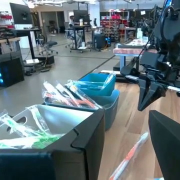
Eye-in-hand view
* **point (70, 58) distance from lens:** 5.14 metres
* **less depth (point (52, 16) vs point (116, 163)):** point (116, 163)
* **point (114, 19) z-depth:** 5.04 metres
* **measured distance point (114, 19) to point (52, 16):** 1.92 metres
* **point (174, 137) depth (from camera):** 0.07 metres
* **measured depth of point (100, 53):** 5.19 metres
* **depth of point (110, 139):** 0.41 metres
